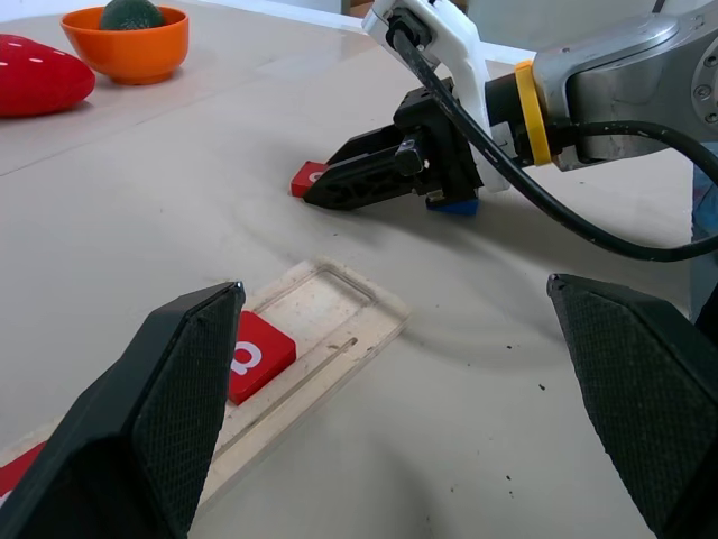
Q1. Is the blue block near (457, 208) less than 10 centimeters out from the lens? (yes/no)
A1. no

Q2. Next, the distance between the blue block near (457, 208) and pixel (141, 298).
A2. About 17.8 centimeters apart.

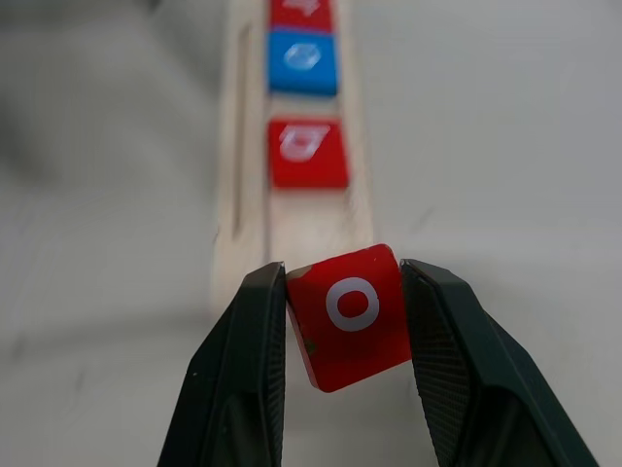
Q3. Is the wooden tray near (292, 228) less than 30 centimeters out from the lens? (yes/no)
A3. yes

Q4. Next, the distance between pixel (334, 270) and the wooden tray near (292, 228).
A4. About 5.1 centimeters apart.

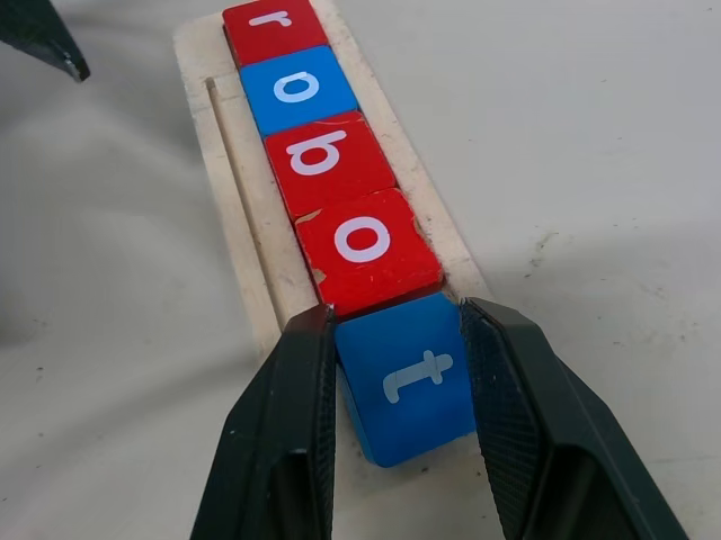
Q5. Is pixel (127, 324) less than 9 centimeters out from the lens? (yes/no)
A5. no

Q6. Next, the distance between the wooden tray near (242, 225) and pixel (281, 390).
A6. About 7.0 centimeters apart.

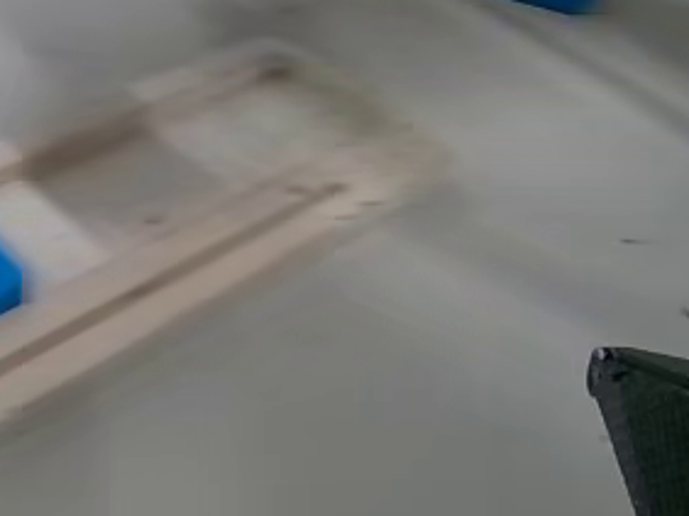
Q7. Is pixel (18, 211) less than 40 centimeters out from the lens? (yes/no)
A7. yes

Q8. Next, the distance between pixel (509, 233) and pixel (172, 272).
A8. About 7.6 centimeters apart.

